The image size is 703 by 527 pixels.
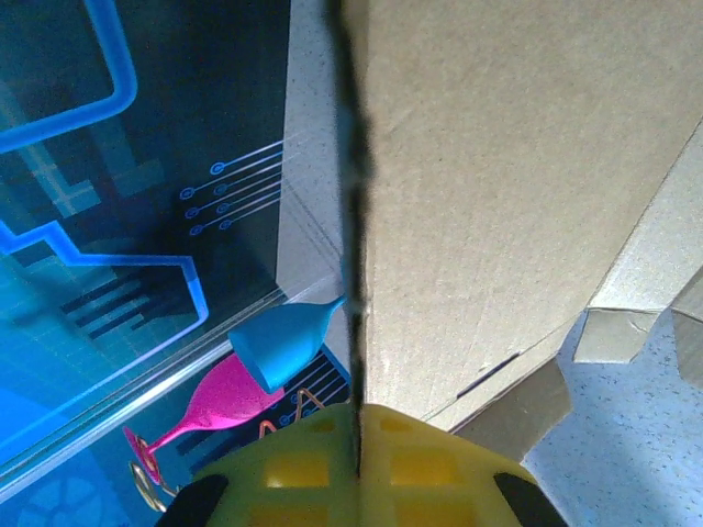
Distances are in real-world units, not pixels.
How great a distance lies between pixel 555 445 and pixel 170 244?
47.0 cm

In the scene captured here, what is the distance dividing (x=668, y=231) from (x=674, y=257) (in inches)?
0.97

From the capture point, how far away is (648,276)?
0.211 meters

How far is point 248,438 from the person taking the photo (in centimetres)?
76.0

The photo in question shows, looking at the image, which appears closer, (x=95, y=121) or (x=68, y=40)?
(x=68, y=40)

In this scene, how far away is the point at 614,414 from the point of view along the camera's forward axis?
0.320 meters

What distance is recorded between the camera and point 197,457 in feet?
2.399

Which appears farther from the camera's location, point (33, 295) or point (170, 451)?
point (170, 451)

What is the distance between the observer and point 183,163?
431 millimetres

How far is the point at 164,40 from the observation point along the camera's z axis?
1.049 feet

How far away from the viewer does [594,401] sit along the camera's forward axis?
32.9 cm

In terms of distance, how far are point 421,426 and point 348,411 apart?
0.015m

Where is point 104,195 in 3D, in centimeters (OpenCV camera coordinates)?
(-23.1, -6.7, 39.7)

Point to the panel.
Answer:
(516,165)

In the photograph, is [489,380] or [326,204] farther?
[326,204]

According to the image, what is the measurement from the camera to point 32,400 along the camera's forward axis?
1.905 ft

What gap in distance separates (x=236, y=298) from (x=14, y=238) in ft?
1.372

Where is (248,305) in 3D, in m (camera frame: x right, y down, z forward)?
(-0.203, 0.073, 0.836)
